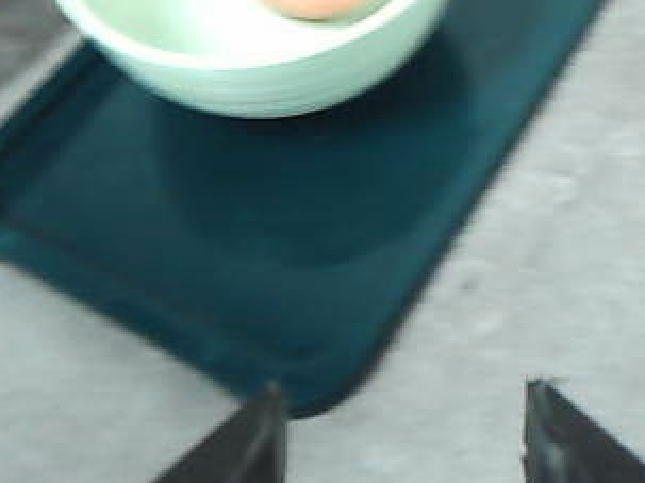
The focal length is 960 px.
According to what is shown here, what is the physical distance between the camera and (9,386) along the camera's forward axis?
0.994 ft

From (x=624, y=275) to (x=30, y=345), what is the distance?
184mm

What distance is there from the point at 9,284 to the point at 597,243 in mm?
188

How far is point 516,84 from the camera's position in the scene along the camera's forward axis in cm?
32.5

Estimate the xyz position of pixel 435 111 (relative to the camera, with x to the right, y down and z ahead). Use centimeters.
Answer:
(3.9, -4.5, 32.8)

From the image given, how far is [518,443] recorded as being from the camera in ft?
0.879

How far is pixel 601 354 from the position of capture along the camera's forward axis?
0.277m

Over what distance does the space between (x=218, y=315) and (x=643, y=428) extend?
129mm

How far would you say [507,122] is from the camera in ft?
1.038

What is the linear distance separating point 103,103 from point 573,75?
6.65 inches

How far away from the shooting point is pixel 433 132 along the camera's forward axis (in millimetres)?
323

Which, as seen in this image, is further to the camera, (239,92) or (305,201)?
(305,201)

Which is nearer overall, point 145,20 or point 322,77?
point 322,77

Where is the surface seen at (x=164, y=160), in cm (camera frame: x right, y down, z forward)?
(-5.4, -2.8, 33.5)

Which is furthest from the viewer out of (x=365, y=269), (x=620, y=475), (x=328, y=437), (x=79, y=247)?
(x=79, y=247)

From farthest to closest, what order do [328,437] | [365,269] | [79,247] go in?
[79,247], [365,269], [328,437]

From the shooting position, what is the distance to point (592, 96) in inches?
12.79

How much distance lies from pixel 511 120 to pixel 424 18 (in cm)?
4.8

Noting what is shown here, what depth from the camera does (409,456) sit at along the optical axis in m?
0.271

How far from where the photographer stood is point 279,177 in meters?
0.323

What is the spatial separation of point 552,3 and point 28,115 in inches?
7.62

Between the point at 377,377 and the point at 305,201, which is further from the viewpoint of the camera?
the point at 305,201

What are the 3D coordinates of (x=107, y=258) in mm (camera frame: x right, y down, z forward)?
(-69, 5, 317)
